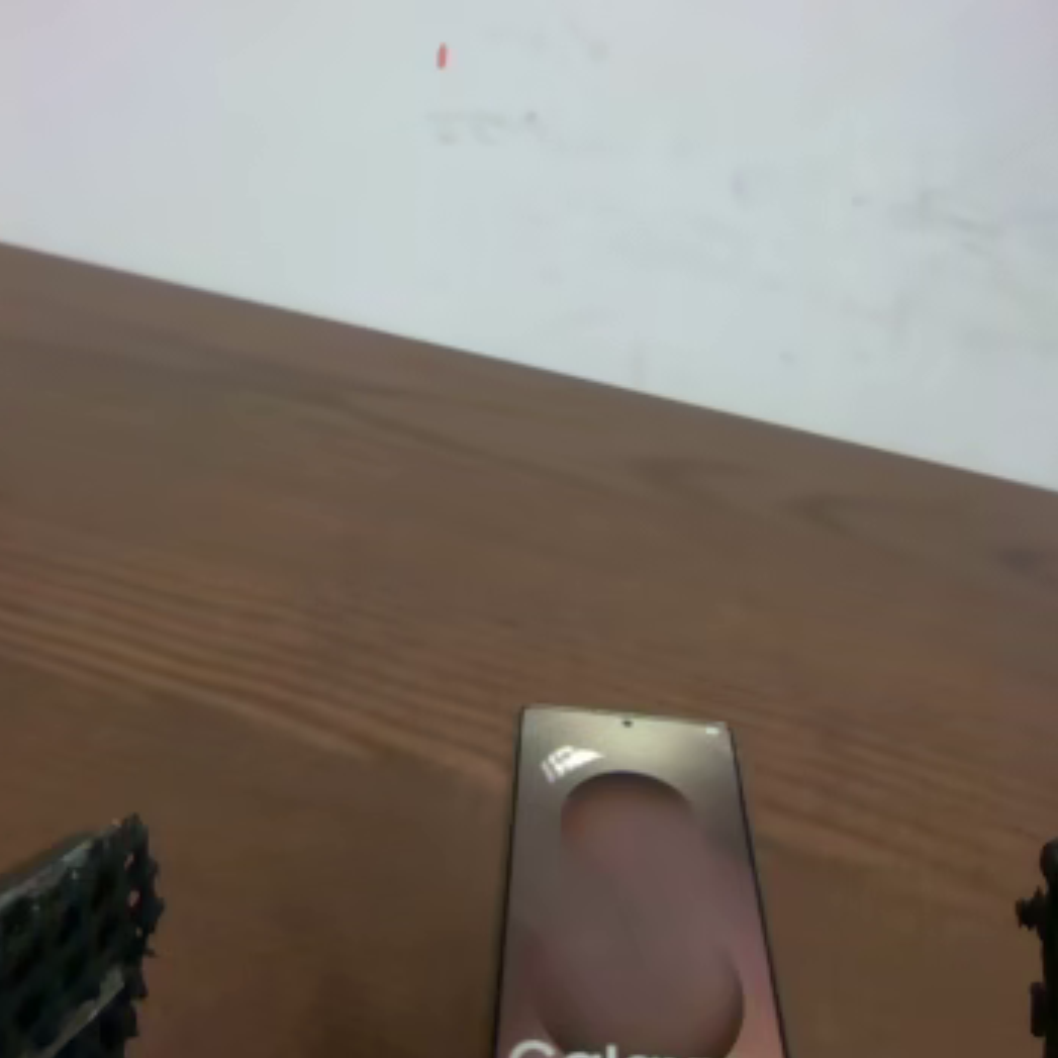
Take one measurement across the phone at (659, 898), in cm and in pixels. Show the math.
Actual size ≈ 7.5 cm
Endpoints: (504, 898), (759, 898)
Apparent size = 759 - 504 = 255 px
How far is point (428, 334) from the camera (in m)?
0.625
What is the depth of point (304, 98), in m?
0.564
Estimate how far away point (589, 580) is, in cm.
43.5
